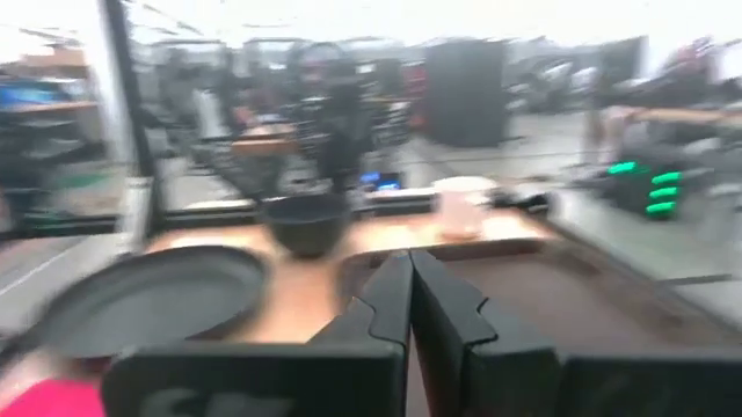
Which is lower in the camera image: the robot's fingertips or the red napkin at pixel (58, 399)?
the red napkin at pixel (58, 399)
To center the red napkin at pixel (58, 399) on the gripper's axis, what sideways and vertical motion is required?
28cm left, then 21cm down
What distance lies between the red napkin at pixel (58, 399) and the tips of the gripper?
roughly 38cm
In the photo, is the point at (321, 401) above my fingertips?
no
